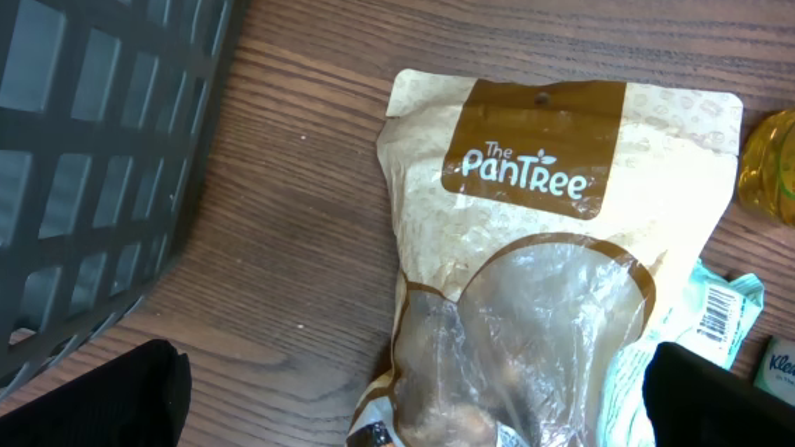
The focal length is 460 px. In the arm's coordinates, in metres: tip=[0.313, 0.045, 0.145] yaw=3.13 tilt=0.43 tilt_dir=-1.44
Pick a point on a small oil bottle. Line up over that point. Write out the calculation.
Small oil bottle: pixel (794, 177)
Going straight down, the gripper lands at: (416, 274)
Offset right in the picture ≈ 0.167 m
Offset up in the picture ≈ 0.045 m
Picture right, in the arm's axes = (cos(yaw), sin(yaw)) = (cos(3.13), sin(3.13)) = (-1.000, 0.012)
Picture up, in the arm's axes = (-sin(yaw), cos(yaw)) = (-0.012, -1.000)
Move = offset right · picture right + offset up · picture up = 0.167 · (-1.000, 0.012) + 0.045 · (-0.012, -1.000) = (-0.168, -0.043) m
New position = tip + move = (0.313, 0.045) + (-0.168, -0.043) = (0.145, 0.002) m
Distance to move = √((-0.168)² + (-0.043)²) = 0.173 m
Lined up before moving (within 0.02 m)? 0.173 ≥ 0.02, so no
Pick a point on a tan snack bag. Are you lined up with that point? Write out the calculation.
Tan snack bag: pixel (560, 182)
Going straight down, the gripper lands at: (416, 274)
Offset right in the picture ≈ 0.062 m
Offset up in the picture ≈ 0.042 m
Picture right, in the arm's axes = (cos(yaw), sin(yaw)) = (cos(3.13), sin(3.13)) = (-1.000, 0.012)
Picture up, in the arm's axes = (-sin(yaw), cos(yaw)) = (-0.012, -1.000)
Move = offset right · picture right + offset up · picture up = 0.062 · (-1.000, 0.012) + 0.042 · (-0.012, -1.000) = (-0.063, -0.041) m
New position = tip + move = (0.313, 0.045) + (-0.063, -0.041) = (0.250, 0.004) m
Distance to move = √((-0.063)² + (-0.041)²) = 0.075 m
Lined up (within 0.02 m)? 0.075 ≥ 0.02, so no
